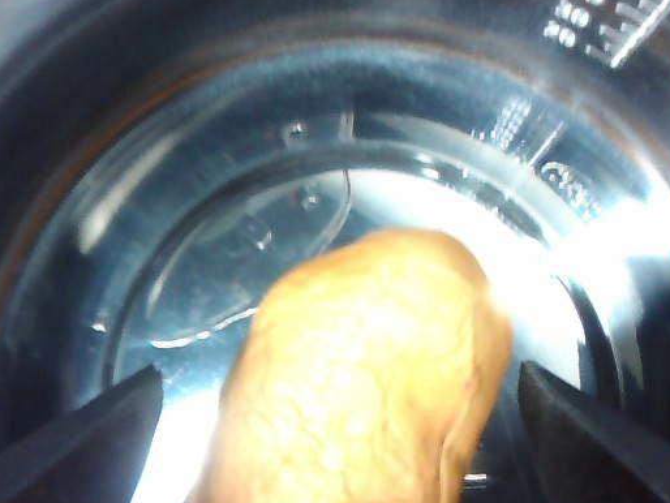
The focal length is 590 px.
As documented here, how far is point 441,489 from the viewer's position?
3.71 inches

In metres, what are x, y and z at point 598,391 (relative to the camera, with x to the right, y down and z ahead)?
(0.069, 0.037, 0.155)

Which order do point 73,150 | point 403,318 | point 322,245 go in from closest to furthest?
point 403,318 < point 73,150 < point 322,245

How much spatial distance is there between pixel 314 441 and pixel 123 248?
9.7 centimetres

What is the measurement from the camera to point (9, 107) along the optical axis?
0.429 ft

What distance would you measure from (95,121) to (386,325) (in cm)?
9.5

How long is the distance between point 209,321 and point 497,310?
0.303 ft

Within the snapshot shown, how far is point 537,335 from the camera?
16.0cm

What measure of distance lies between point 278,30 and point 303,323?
0.255ft

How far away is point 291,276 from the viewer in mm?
106

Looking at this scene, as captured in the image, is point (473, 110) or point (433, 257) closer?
point (433, 257)

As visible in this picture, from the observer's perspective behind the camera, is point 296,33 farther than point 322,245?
No

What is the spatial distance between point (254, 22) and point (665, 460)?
0.391 feet

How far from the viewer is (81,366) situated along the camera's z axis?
16.6 cm

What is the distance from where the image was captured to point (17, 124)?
13.4cm

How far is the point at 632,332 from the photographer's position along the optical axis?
151 millimetres

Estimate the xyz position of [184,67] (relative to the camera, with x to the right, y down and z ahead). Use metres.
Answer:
(-0.037, -0.045, 0.145)

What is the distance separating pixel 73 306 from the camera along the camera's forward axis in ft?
0.537

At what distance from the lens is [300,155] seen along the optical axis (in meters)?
0.170

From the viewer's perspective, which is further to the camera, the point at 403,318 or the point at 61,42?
the point at 61,42

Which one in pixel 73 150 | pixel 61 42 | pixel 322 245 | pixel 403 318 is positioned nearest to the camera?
pixel 403 318

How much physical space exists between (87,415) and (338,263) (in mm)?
50

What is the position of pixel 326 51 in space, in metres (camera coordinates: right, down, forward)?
(-0.002, -0.050, 0.145)
